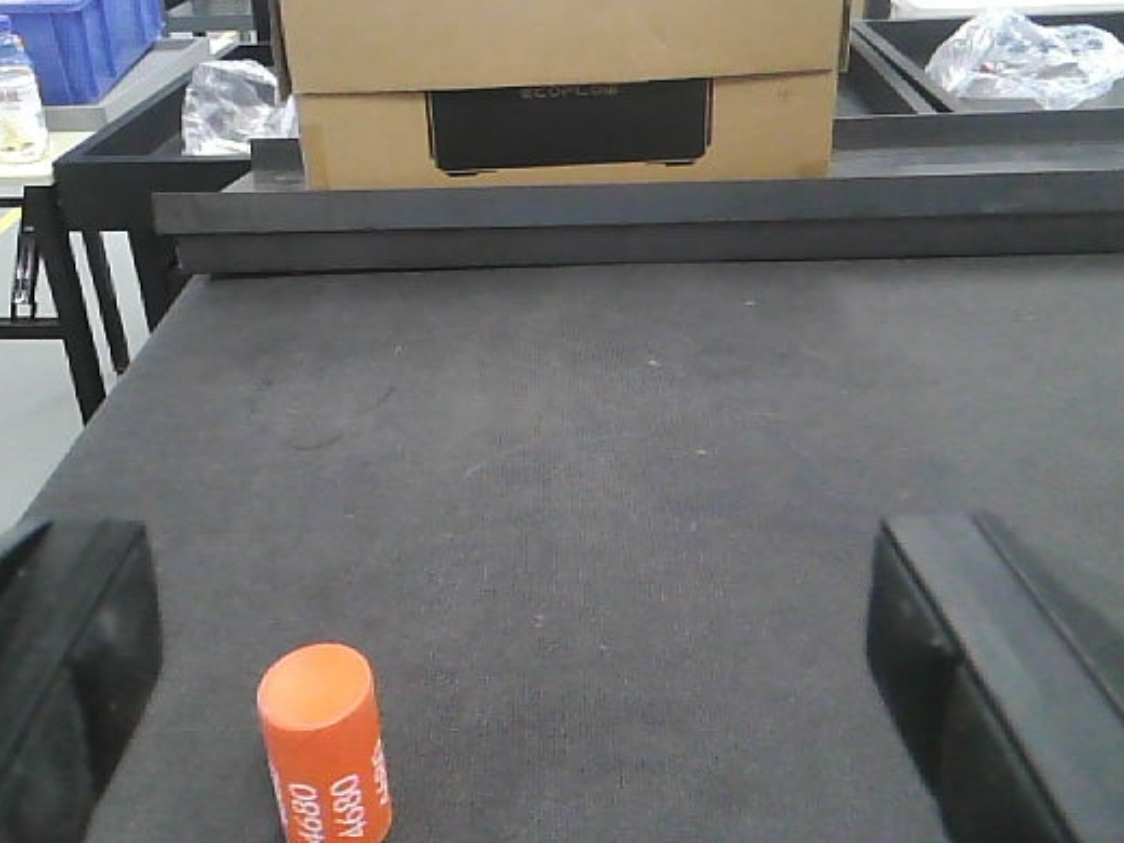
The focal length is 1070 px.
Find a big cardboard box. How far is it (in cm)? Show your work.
Pixel: (597, 33)
Endpoints: (279, 42), (845, 26)
Span in the image = sqrt((845 - 279)**2 + (42 - 26)**2) = 566 px
Real span ~ 45.2 cm
Distance = focal length * real span / span in the image = 1070 * 45.2 / 566 = 85.4 cm
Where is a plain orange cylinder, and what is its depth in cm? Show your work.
Pixel: (318, 703)
Endpoints: (269, 754), (378, 738)
Span in the image = sqrt((378 - 269)**2 + (754 - 738)**2) = 110 px
Real span ~ 4.1 cm
Distance = focal length * real span / span in the image = 1070 * 4.1 / 110 = 39.9 cm
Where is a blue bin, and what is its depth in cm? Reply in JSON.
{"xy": [83, 1], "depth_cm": 145.4}
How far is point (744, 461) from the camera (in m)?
0.664
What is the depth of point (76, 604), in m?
0.093
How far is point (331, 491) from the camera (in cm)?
65.7
